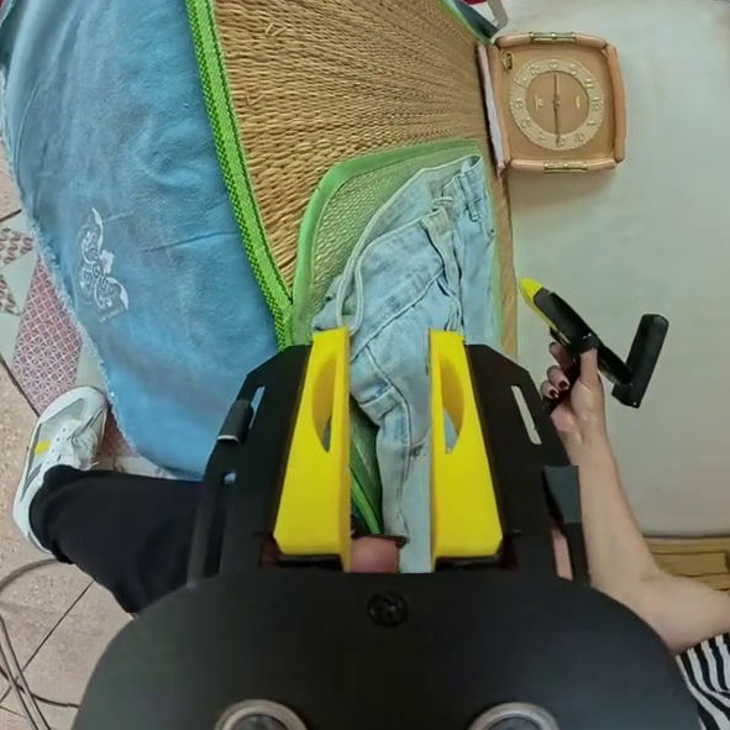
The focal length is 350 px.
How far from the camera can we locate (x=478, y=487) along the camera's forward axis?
0.238 feet

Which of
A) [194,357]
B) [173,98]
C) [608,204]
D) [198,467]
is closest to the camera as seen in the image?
[173,98]

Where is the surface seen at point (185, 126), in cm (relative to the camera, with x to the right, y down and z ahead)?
(-10.9, -13.9, 16.2)

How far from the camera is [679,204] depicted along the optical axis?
0.801 meters

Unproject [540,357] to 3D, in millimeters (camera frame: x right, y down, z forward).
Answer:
(797, -29, 1460)

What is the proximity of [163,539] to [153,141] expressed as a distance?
37.5 cm

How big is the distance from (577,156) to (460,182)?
717 mm

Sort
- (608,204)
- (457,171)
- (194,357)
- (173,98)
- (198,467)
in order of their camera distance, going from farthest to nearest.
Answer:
(608,204)
(457,171)
(198,467)
(194,357)
(173,98)

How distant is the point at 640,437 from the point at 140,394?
2.020 meters

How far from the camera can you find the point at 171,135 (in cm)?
16.6

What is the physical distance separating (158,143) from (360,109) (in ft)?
0.692

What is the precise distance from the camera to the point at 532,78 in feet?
2.547

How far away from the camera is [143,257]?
0.232 metres

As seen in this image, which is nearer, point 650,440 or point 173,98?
point 173,98

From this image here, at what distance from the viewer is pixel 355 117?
0.938 feet

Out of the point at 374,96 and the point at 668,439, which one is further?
the point at 668,439

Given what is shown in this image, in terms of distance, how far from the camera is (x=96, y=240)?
0.824 feet

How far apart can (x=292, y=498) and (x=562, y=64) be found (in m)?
1.309

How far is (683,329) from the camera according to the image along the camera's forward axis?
1.030m

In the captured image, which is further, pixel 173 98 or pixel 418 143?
pixel 418 143

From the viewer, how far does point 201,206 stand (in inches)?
7.58

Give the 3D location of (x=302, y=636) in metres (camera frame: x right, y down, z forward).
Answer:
(-0.011, 0.044, 0.046)

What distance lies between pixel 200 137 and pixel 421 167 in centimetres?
34.9
